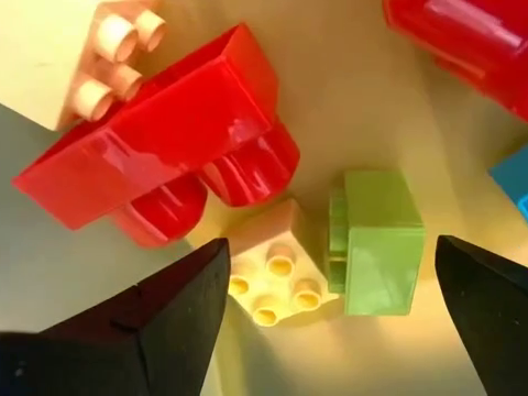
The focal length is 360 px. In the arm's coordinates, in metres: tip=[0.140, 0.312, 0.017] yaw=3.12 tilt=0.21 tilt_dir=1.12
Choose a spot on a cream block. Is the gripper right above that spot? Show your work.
Cream block: at (274, 264)
Where the gripper would land: (342, 257)
Offset right in the image ≈ -0.021 m
Offset up in the image ≈ -0.004 m
Image right, in the arm's axes = (cos(yaw), sin(yaw)) = (cos(3.12), sin(3.12)) = (-1.000, 0.022)
Image up, in the arm's axes = (-sin(yaw), cos(yaw)) = (-0.022, -1.000)
Move = offset right × image right + offset up × image up = -0.021 × (-1.000, 0.022) + (-0.004) × (-0.022, -1.000) = (0.021, 0.004) m
Target = tip + move = (0.140, 0.312) + (0.021, 0.004) = (0.161, 0.316) m
Distance to move = √(0.021² + 0.004²) = 0.021 m
Lined up (within 0.02 m)? 0.021 ≥ 0.02, so no
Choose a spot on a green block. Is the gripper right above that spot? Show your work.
Green block: at (375, 242)
Where the gripper would land: (342, 257)
Offset right in the image ≈ 0.009 m
Offset up in the image ≈ 0.014 m
Image right, in the arm's axes = (cos(yaw), sin(yaw)) = (cos(3.12), sin(3.12)) = (-1.000, 0.022)
Image up, in the arm's axes = (-sin(yaw), cos(yaw)) = (-0.022, -1.000)
Move = offset right × image right + offset up × image up = 0.009 × (-1.000, 0.022) + 0.014 × (-0.022, -1.000) = (-0.009, -0.014) m
Target = tip + move = (0.140, 0.312) + (-0.009, -0.014) = (0.131, 0.298) m
Distance to move = √((-0.009)² + (-0.014)²) = 0.017 m
Lined up (within 0.02 m)? 0.017 < 0.02, so yes
